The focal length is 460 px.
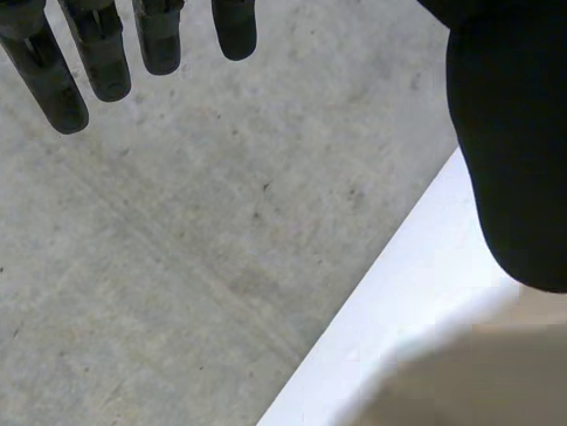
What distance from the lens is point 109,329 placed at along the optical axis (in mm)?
476

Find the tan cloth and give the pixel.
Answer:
[505, 419]

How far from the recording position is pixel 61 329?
1.511 feet

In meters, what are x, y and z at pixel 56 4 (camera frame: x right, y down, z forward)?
(-0.276, -0.254, 0.547)

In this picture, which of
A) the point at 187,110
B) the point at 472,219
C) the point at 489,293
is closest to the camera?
the point at 489,293

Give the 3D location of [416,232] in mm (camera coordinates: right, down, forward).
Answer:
(153, 23, 544)

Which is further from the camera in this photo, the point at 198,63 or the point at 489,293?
the point at 198,63

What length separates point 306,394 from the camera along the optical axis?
0.445 metres

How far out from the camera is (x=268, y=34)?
630mm

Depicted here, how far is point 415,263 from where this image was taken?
1.553ft

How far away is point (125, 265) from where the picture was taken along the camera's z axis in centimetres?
49.8

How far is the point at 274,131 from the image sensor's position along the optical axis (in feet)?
1.959

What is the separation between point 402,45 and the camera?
2.292 feet

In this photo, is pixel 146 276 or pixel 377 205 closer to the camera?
pixel 146 276

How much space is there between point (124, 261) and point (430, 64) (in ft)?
1.714

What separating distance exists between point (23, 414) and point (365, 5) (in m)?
0.685

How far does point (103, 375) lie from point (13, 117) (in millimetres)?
303

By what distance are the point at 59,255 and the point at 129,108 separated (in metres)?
0.193
